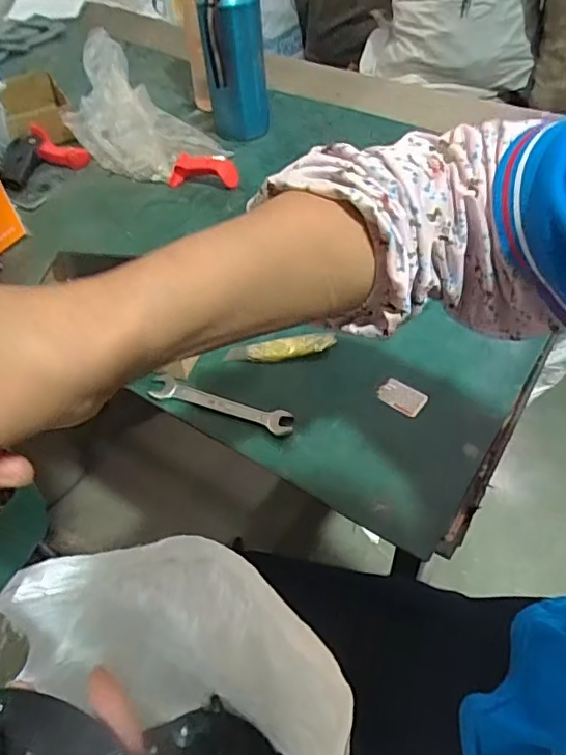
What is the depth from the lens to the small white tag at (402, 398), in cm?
55.0
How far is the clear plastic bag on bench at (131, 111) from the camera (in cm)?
73.2
